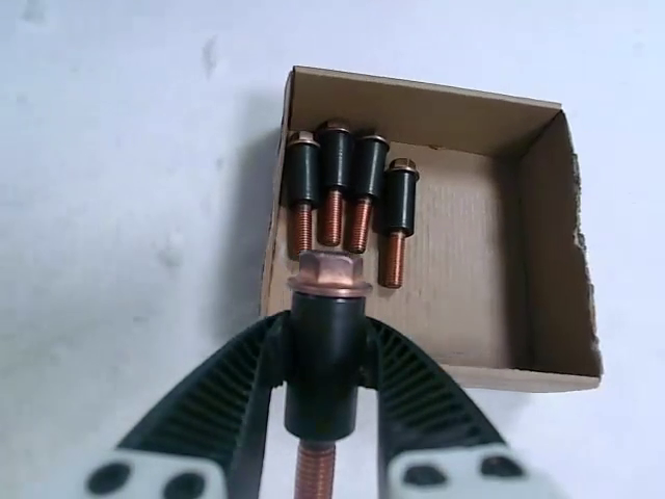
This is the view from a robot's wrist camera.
From this vantage point, how far off is the black cylindrical sleeve seen at (325, 374)? Use a full sentence.
The black cylindrical sleeve seen at (325, 374) appears at a camera distance of 11.8 centimetres.
From this vantage point, how far off is the spot at (371, 60)? Use a full sentence.
The spot at (371, 60) appears at a camera distance of 31.3 centimetres.
From this vantage point, how far off is the copper hex-flanged bolt seen at (329, 278)? Use a full sentence.
The copper hex-flanged bolt seen at (329, 278) appears at a camera distance of 11.8 centimetres.
From this vantage point, how far off is the spot at (555, 200)? Use a full sentence.
The spot at (555, 200) appears at a camera distance of 26.0 centimetres.
From this vantage point, how far off is the spot at (185, 449)? Use a full sentence.
The spot at (185, 449) appears at a camera distance of 8.1 centimetres.
From this vantage point, how far off is the spot at (185, 108)? Use a full sentence.
The spot at (185, 108) appears at a camera distance of 28.3 centimetres.
What's the range from the camera to the spot at (335, 376)? Use a full sentence.
The picture puts the spot at (335, 376) at a depth of 11.9 centimetres.
